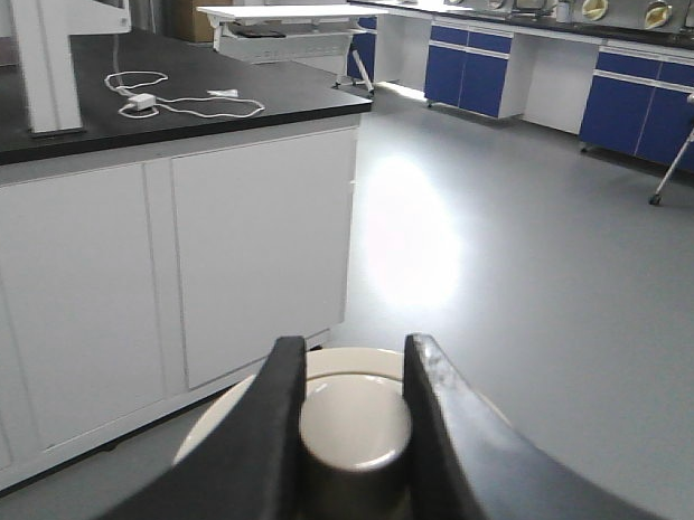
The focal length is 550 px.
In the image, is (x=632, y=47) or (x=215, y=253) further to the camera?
(x=632, y=47)

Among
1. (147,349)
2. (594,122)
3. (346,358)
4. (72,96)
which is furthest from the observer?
(594,122)

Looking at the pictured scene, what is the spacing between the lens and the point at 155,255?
1.233 m

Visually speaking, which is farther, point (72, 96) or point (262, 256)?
point (262, 256)

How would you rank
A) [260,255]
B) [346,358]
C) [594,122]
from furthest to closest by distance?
1. [594,122]
2. [260,255]
3. [346,358]

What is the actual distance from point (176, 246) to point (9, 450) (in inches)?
21.88

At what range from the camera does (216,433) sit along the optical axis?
8.4 cm

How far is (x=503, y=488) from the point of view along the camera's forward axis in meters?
0.068

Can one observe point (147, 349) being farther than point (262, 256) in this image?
No

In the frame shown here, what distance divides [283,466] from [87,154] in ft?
3.622

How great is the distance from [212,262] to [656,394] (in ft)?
4.447

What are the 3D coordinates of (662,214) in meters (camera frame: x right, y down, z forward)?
(1.675, -0.246, 2.952)

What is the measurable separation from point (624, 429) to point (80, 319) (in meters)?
1.413

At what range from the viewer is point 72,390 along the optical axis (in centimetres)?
125.3

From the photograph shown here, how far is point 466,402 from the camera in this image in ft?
0.290

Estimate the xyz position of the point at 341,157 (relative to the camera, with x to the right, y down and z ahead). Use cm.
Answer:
(-1.3, -27.3, 145.5)

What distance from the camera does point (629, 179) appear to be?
3423 millimetres

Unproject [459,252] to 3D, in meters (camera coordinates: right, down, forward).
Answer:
(0.497, -0.035, 2.442)

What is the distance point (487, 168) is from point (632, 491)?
7.961ft

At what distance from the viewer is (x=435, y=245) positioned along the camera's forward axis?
8.157 feet

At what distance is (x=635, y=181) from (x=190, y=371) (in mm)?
3005

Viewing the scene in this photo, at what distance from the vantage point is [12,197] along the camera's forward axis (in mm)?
1002

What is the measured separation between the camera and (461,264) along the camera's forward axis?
233.9 centimetres
